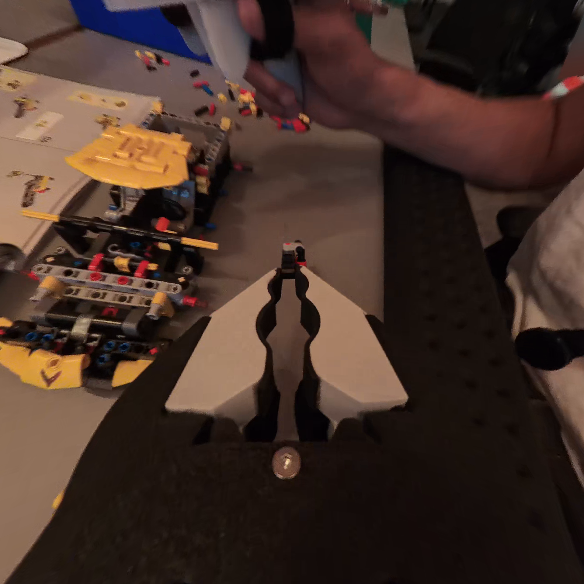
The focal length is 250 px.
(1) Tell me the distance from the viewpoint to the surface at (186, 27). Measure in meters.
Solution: 0.173m
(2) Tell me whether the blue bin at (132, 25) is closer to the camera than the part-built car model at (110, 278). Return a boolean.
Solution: False
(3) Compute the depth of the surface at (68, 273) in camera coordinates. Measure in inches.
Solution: 6.1in
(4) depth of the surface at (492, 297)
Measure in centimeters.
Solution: 20.5cm
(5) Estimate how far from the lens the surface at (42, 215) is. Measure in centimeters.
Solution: 15.3cm
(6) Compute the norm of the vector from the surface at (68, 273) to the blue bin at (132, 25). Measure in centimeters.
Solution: 46.7cm
